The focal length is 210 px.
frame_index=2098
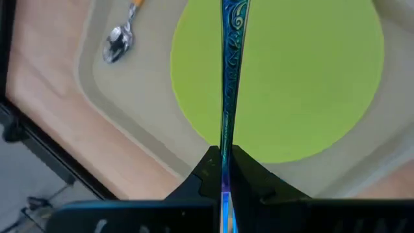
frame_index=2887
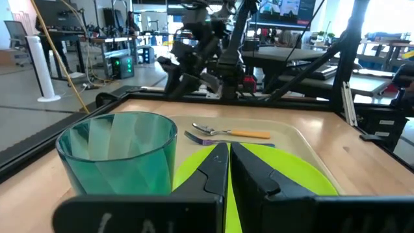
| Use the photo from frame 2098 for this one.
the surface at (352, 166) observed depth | 25.7 cm |
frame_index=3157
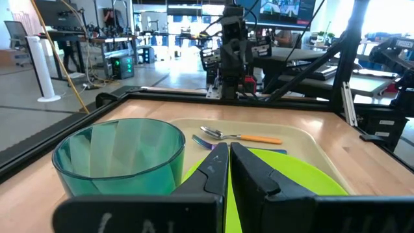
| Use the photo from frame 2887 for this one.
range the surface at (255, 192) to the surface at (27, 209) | 34.4 cm |
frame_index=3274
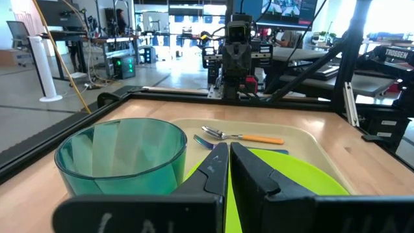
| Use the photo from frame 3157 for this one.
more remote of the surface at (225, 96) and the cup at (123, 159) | the surface at (225, 96) |
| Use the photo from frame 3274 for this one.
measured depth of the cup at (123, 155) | 18.7 cm |
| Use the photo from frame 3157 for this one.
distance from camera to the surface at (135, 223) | 3.5 cm |
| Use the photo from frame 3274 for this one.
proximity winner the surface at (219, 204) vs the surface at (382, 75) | the surface at (219, 204) |
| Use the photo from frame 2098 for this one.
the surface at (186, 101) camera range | 31.6 cm |
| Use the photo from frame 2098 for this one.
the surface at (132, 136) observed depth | 38.5 cm |
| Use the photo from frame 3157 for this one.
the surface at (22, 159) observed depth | 36.1 cm |
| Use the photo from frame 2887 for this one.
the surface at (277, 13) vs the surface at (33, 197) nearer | the surface at (33, 197) |
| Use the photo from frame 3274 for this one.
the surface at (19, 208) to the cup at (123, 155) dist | 21.7 cm |
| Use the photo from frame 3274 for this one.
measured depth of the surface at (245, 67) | 54.5 cm |
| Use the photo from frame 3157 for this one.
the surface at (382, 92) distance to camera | 77.9 cm |
